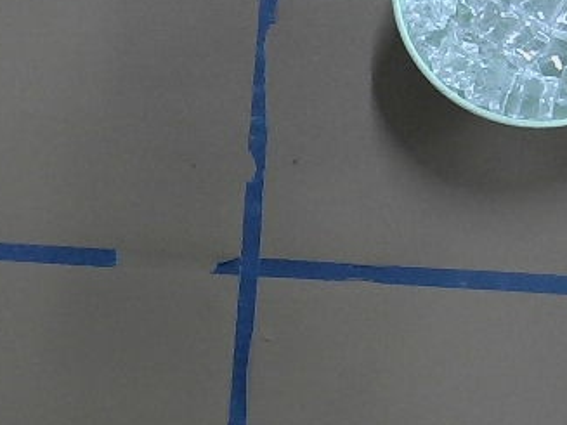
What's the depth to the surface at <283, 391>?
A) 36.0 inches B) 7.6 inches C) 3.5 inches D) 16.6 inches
D)

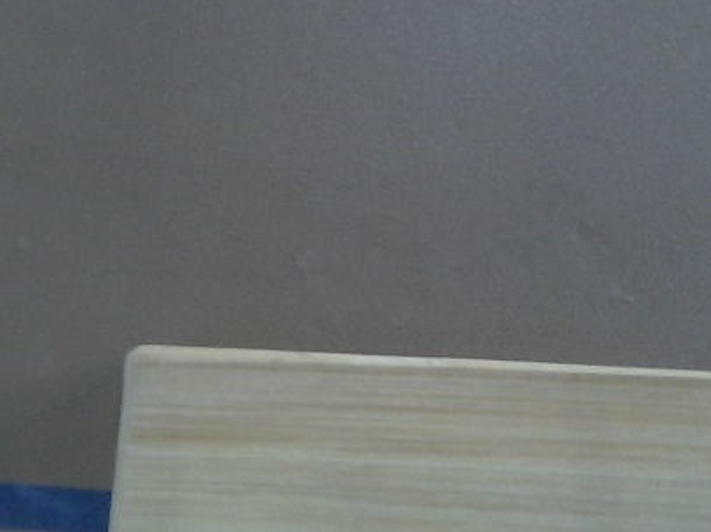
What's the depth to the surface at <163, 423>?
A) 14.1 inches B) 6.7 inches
B)

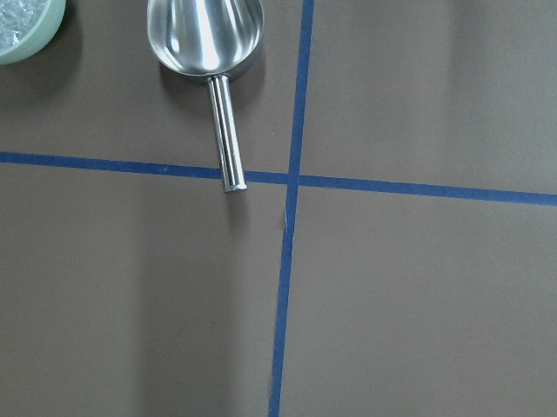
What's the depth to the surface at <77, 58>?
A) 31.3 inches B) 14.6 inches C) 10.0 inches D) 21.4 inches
B)

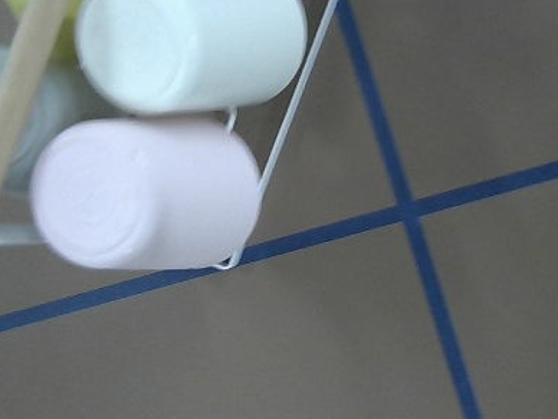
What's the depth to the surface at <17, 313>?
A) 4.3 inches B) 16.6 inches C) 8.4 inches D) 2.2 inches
B)

